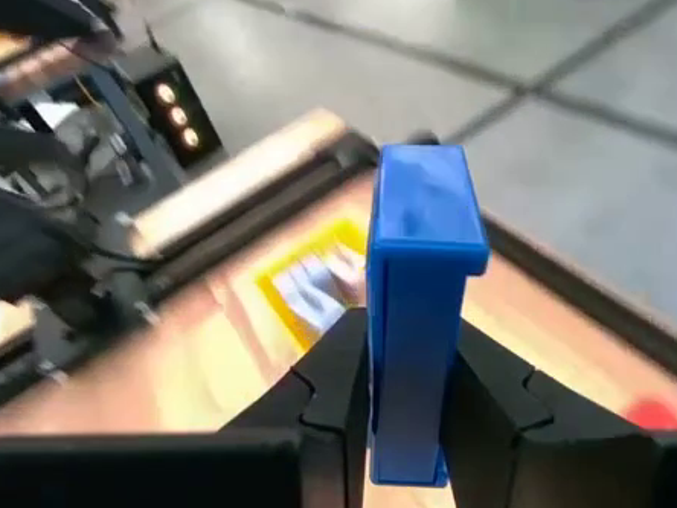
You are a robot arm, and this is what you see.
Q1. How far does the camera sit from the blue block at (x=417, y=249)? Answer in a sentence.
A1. From the lens, the blue block at (x=417, y=249) is about 7.0cm away.

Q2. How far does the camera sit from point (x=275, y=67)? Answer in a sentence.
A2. From the lens, point (x=275, y=67) is about 312.2cm away.

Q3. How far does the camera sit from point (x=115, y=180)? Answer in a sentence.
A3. From the lens, point (x=115, y=180) is about 241.8cm away.

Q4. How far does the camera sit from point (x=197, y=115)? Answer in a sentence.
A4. From the lens, point (x=197, y=115) is about 245.2cm away.

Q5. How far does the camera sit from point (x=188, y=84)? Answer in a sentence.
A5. From the lens, point (x=188, y=84) is about 236.4cm away.

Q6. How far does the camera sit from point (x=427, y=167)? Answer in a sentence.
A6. From the lens, point (x=427, y=167) is about 8.7cm away.

